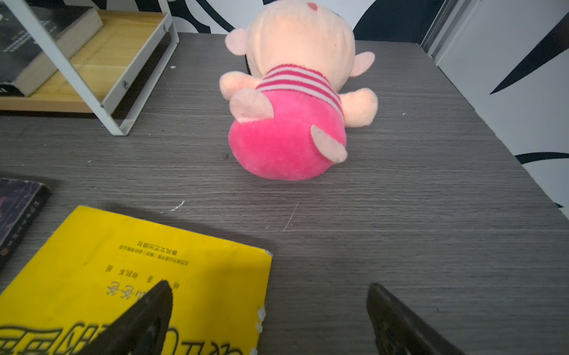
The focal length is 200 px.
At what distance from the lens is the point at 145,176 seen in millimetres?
179

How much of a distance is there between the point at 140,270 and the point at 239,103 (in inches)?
4.59

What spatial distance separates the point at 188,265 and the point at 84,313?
0.056 meters

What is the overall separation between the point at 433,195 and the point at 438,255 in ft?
0.173

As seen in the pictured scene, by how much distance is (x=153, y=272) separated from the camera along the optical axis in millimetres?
124

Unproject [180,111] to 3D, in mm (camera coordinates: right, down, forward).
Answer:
(-103, -72, 225)

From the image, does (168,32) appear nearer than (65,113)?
No

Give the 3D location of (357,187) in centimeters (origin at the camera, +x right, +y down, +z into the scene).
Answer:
(7.7, 0.7, 17.9)

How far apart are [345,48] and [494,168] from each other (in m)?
0.189

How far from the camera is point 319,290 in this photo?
0.133 meters

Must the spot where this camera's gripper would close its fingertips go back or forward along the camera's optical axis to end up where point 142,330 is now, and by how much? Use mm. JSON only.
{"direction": "back", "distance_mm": 23}

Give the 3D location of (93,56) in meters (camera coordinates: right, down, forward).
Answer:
(-0.189, -0.123, 0.212)

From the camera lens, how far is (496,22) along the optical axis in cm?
29.5

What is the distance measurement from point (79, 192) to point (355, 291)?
0.751 ft

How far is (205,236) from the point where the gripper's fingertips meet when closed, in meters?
0.063

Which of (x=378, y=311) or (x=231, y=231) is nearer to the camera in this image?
(x=378, y=311)

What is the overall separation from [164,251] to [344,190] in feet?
0.479

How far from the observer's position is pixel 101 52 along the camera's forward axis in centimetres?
21.7

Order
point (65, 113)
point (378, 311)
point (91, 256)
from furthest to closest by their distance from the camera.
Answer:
point (65, 113) → point (91, 256) → point (378, 311)

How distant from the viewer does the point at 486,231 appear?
162 millimetres

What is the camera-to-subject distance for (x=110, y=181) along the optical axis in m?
0.175

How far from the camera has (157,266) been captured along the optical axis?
0.413 feet

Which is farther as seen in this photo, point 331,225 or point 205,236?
point 331,225

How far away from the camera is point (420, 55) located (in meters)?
0.333

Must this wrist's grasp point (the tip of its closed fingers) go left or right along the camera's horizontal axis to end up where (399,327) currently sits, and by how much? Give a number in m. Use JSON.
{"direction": "right", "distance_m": 0.049}

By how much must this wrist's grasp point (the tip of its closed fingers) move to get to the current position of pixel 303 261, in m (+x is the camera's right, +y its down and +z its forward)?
(0.024, 0.005, 0.048)

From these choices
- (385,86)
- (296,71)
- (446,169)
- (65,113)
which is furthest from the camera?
(385,86)
